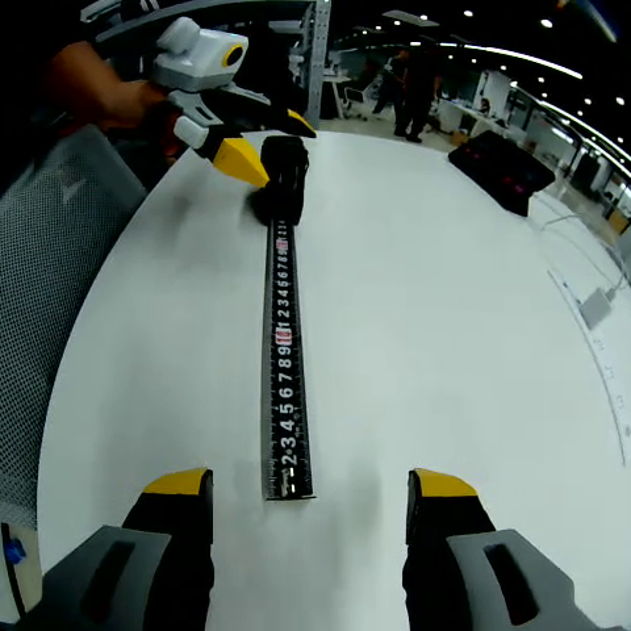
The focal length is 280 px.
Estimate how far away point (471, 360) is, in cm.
20.0
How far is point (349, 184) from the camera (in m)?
0.33
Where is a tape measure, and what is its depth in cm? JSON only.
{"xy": [288, 479], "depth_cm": 13.4}
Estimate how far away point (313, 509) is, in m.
0.14
